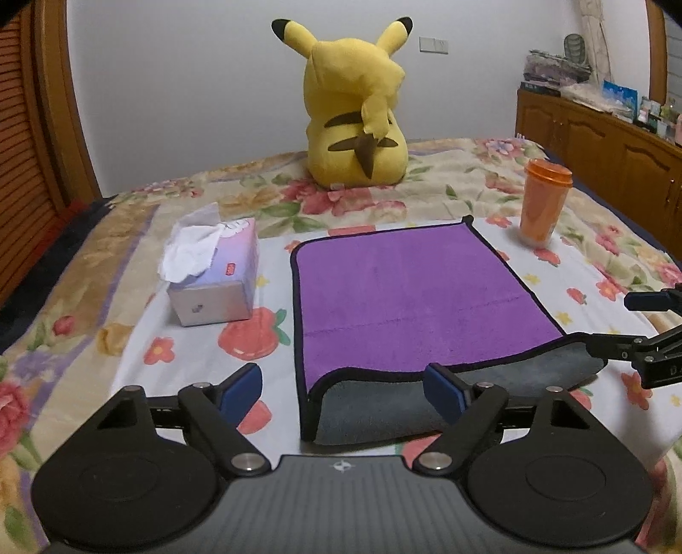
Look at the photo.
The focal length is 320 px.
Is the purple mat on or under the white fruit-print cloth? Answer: On
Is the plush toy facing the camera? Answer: No, its back is towards the camera.
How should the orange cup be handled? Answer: Grip it gently around the sides and keep it upright in case it holds liquid.
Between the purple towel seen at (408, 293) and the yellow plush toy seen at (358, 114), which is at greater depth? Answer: The yellow plush toy
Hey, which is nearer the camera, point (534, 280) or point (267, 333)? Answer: Point (267, 333)
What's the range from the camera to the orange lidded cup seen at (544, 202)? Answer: Approx. 15.8 inches
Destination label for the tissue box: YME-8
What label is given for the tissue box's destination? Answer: YME-8
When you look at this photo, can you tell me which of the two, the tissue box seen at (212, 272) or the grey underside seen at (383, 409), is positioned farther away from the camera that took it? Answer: The tissue box
